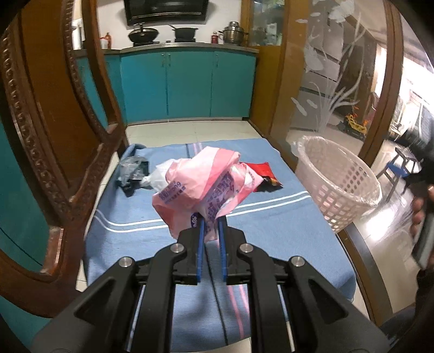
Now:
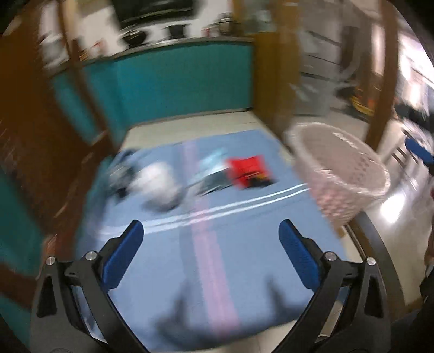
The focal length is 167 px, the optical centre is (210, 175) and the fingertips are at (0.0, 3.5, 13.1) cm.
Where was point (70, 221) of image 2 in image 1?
[84, 208]
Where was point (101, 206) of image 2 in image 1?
[110, 198]
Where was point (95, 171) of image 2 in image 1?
[109, 160]
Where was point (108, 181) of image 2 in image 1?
[122, 172]
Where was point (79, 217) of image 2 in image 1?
[93, 206]
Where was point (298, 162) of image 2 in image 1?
[299, 171]
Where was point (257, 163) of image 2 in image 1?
[268, 169]
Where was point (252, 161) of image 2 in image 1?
[263, 167]
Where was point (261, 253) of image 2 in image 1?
[274, 250]
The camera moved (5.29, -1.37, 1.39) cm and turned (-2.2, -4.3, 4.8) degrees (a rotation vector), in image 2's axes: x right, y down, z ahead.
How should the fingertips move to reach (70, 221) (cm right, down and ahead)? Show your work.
Match in image 1: (84, 208)
Lens distortion: too large to triangulate
Depth ≈ 16.7 cm
Right of the camera ≈ -19.8 cm
Down from the camera ≈ 6.5 cm
Offset = (right, down, depth) - fingertips = (-19.8, 6.5, 16.7) - (0.0, 3.5, 13.1) = (-19.8, 3.0, 3.6) cm
Between the fingers? no
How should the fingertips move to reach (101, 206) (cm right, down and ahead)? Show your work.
Match in image 1: (110, 198)
Lens distortion: too large to triangulate
Depth ≈ 26.6 cm
Right of the camera ≈ -20.9 cm
Down from the camera ≈ 6.0 cm
Offset = (right, down, depth) - fingertips = (-20.9, 6.0, 26.6) - (0.0, 3.5, 13.1) = (-20.9, 2.5, 13.5) cm
Between the fingers? no
